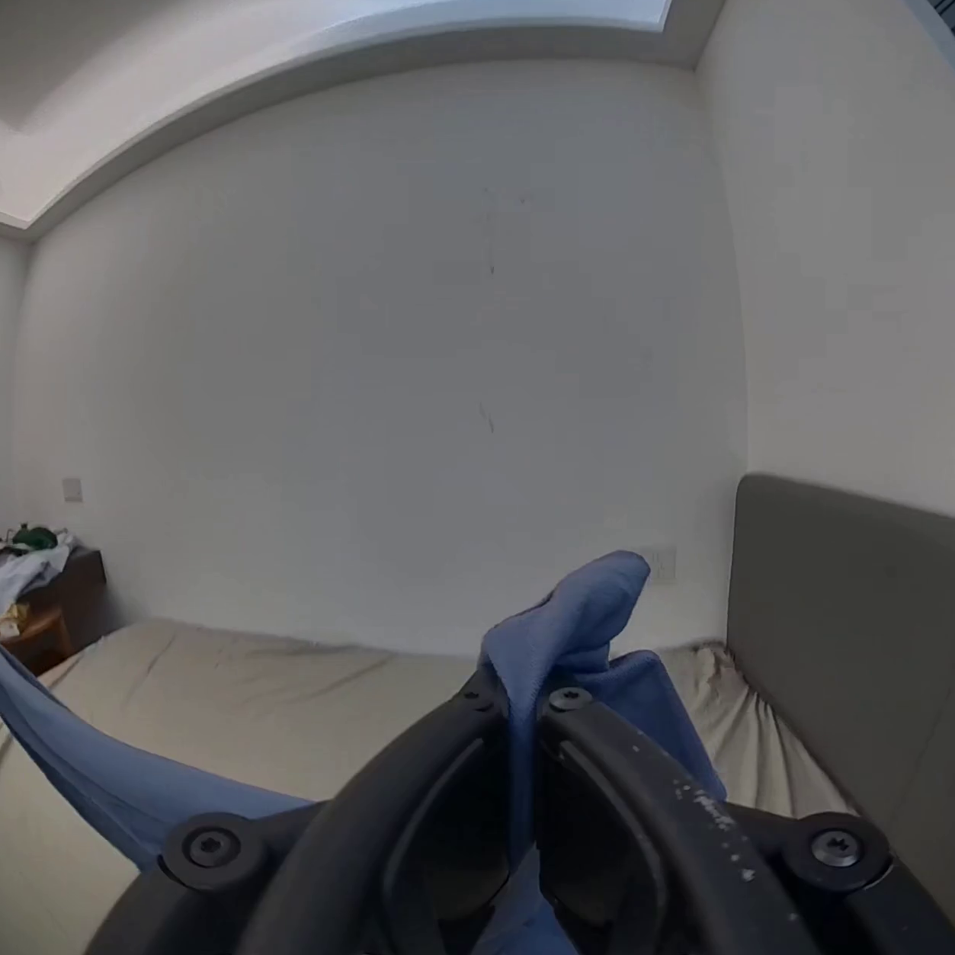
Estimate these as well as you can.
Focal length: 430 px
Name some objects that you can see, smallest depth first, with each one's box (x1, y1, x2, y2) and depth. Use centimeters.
white cloth: [659, 643, 857, 817], 62.3 cm
white wall socket: [634, 545, 676, 585], 111.4 cm

